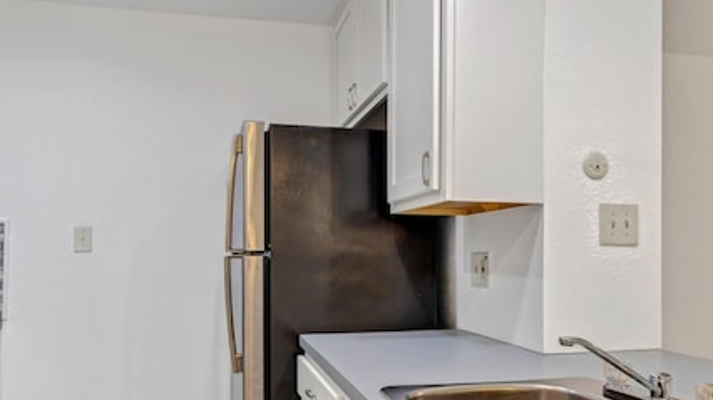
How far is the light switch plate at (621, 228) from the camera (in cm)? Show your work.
Opposite edges: (618, 203), (618, 247)
Physical size ~ 12.8 cm
Size in pixels = 247 - 203 = 44 px
Focal length ~ 520 px
Distance = focal length * physical size / size in pixels = 520 * 12.8 / 44 = 151.3 cm
